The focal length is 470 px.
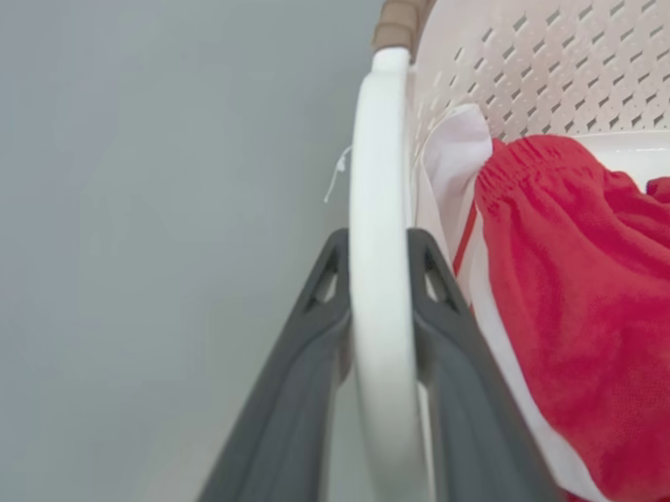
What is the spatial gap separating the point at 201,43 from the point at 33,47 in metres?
0.097

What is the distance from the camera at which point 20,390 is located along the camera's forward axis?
234mm

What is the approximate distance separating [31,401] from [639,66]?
1.034 feet

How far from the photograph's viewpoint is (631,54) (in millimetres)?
181

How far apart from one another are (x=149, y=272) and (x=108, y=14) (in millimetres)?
156

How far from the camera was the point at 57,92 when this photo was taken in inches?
10.35

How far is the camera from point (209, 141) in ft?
0.839

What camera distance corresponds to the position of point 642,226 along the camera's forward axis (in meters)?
0.141

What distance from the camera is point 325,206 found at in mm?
247

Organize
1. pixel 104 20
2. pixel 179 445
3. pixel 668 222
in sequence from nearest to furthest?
pixel 668 222 < pixel 179 445 < pixel 104 20

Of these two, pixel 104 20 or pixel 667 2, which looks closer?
pixel 667 2

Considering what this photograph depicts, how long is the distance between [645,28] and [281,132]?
17.5cm

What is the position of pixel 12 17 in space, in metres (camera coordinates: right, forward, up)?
(-0.189, 0.272, 0.137)

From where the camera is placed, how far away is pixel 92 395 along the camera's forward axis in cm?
23.4

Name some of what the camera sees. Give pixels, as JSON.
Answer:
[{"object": "white handle", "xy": [379, 175]}]

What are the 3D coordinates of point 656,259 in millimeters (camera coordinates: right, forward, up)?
(94, 132, -3)

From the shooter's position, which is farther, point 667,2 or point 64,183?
point 64,183

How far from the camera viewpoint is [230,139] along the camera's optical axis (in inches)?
10.06
